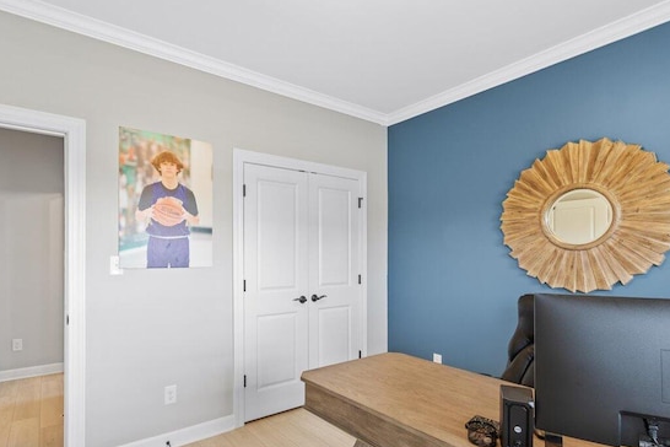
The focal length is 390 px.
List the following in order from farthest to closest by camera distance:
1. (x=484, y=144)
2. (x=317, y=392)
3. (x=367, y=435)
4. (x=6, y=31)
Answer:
(x=484, y=144) > (x=6, y=31) > (x=317, y=392) > (x=367, y=435)

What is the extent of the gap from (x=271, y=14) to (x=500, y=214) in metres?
2.13

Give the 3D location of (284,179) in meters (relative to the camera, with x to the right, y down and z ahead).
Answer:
(-0.42, -0.35, 3.18)

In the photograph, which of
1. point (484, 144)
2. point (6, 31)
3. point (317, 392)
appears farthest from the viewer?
point (484, 144)

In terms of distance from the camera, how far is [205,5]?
7.12 ft

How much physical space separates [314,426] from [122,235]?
192 centimetres

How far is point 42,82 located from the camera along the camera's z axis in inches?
84.1

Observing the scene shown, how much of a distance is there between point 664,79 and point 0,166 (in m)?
5.39

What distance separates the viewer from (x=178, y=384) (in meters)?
2.53

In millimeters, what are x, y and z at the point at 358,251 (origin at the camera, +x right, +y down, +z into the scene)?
(222, 268, 3683)

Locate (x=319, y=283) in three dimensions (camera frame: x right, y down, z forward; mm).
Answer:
(-140, 528, 3378)

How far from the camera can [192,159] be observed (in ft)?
8.73

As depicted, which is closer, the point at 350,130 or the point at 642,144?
the point at 642,144

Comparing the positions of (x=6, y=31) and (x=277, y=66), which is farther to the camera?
(x=277, y=66)

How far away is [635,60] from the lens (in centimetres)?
243

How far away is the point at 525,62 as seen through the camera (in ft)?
9.40

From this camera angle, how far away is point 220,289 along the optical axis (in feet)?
9.06

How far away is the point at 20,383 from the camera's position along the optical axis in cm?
357

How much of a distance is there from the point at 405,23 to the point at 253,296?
6.99 feet

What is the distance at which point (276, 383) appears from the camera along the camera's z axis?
304cm

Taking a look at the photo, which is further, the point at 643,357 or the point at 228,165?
the point at 228,165

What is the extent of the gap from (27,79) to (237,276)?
1.72 meters

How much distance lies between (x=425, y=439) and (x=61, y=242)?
14.4 ft
